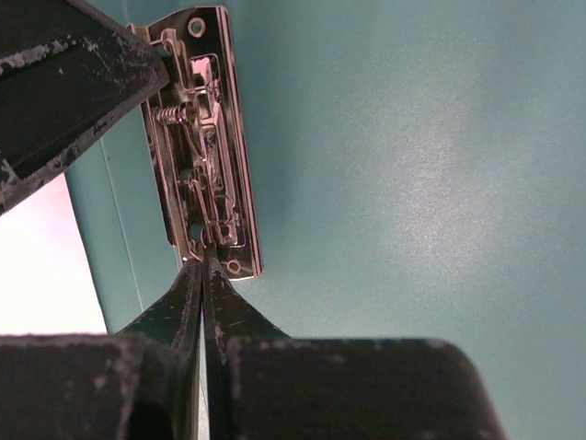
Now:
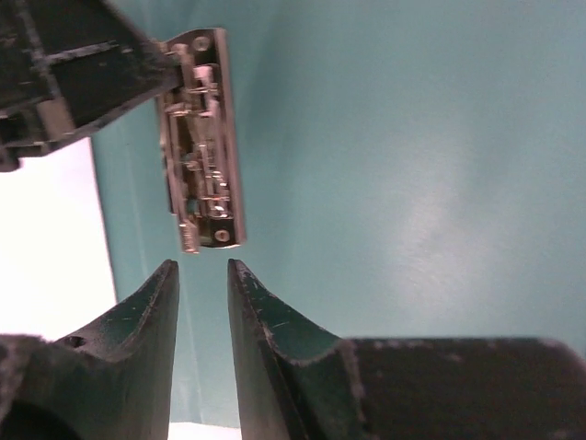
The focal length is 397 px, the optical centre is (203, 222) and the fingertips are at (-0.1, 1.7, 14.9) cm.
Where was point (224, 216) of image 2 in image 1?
[234, 244]
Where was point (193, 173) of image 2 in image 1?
[195, 194]
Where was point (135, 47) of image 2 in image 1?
[105, 40]
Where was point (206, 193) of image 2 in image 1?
[211, 217]
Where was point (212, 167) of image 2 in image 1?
[218, 186]
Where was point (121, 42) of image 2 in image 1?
[82, 37]
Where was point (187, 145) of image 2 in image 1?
[184, 160]
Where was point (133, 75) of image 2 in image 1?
[108, 78]
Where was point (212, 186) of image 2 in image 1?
[218, 209]
